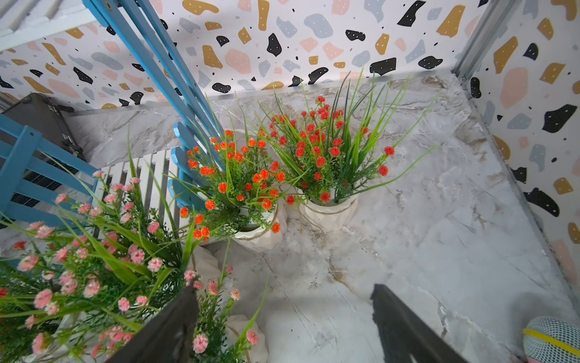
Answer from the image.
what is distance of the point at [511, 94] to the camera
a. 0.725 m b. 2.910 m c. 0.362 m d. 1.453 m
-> c. 0.362 m
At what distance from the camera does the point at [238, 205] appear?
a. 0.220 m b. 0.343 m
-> a. 0.220 m
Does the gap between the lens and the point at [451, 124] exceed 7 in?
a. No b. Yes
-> b. Yes
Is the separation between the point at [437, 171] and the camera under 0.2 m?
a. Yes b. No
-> b. No
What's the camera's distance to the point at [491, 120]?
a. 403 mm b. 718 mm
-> a. 403 mm
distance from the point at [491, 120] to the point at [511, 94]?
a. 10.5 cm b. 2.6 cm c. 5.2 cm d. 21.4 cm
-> c. 5.2 cm
